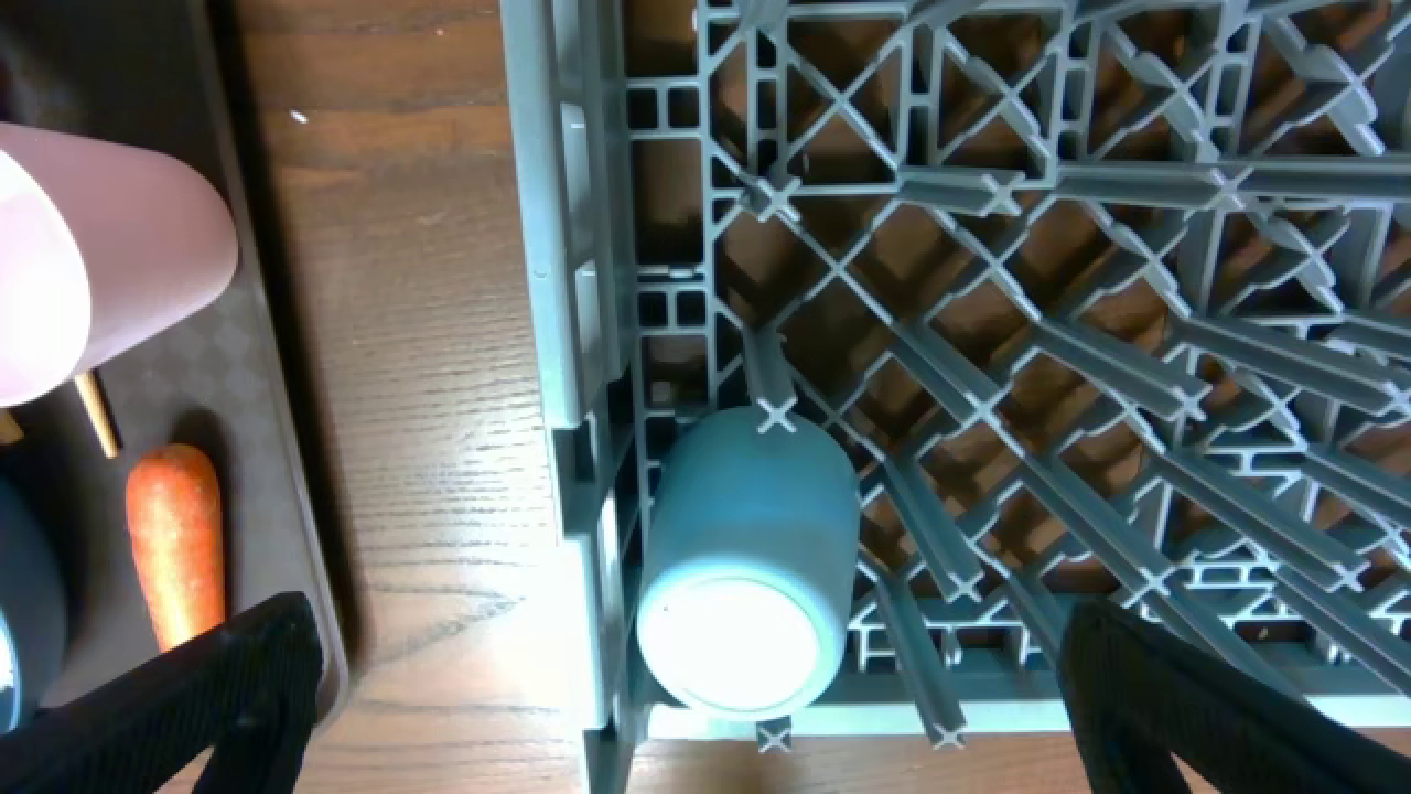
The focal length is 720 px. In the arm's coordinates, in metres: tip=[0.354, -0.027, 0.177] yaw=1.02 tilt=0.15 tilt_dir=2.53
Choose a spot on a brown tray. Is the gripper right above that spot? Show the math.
Brown tray: at (111, 73)
Spot straight below the gripper: (697, 354)
Gap right in the image ≈ -0.204 m
Gap up in the image ≈ 0.098 m
Image right, in the arm's axes = (cos(yaw), sin(yaw)) = (cos(1.02), sin(1.02)) = (0.523, 0.852)
Image up, in the arm's axes = (-sin(yaw), cos(yaw)) = (-0.852, 0.523)
Move = gap right · image right + gap up · image up = -0.204 · (0.523, 0.852) + 0.098 · (-0.852, 0.523) = (-0.190, -0.123) m
Target = tip + move = (0.354, -0.027) + (-0.190, -0.123) = (0.164, -0.150) m
Distance to move = √((-0.190)² + (-0.123)²) = 0.226 m
Lined up (within 0.02 m)? 0.226 ≥ 0.02, so no
